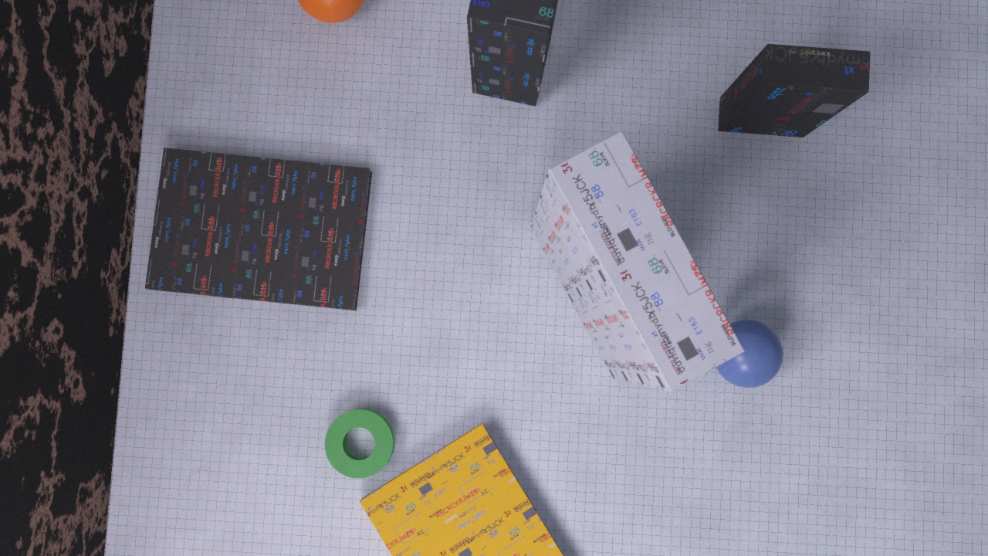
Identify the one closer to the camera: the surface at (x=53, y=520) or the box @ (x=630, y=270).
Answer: box @ (x=630, y=270)
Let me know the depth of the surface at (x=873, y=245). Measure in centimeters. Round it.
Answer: 92
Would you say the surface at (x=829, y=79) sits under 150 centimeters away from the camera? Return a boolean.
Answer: true
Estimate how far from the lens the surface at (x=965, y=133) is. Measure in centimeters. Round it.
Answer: 93
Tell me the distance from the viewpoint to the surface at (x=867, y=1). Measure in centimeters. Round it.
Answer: 95
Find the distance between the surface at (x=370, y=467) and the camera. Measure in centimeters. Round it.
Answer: 89
